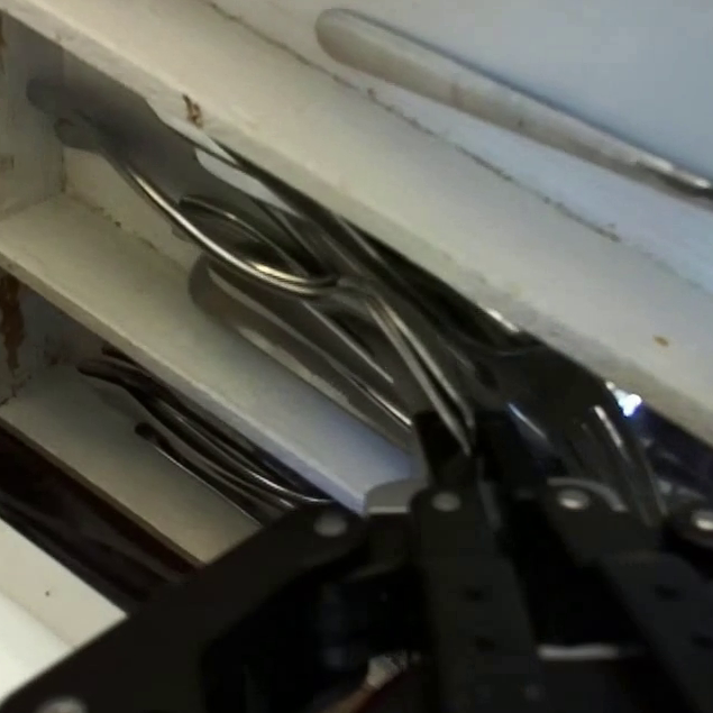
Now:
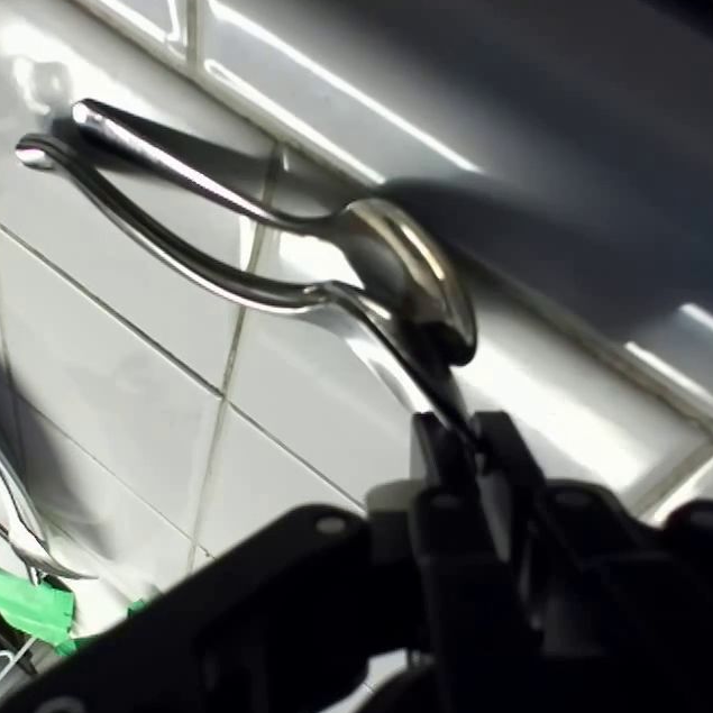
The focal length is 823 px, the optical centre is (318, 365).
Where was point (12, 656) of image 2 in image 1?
out of view
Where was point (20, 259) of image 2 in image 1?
out of view
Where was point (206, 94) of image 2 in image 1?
out of view
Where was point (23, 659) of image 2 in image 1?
out of view
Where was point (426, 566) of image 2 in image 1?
on the gripper
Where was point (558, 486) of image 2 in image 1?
on the gripper
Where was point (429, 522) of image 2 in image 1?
on the gripper
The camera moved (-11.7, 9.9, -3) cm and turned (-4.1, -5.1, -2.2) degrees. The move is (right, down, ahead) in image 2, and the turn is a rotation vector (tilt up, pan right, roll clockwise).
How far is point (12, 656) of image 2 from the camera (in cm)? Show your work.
Match in image 1: out of view, so can't triangulate
Estimated depth ≈ 61.2 cm
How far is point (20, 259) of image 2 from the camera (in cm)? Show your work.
Match in image 1: out of view, so can't triangulate
Estimated depth ≈ 29.6 cm
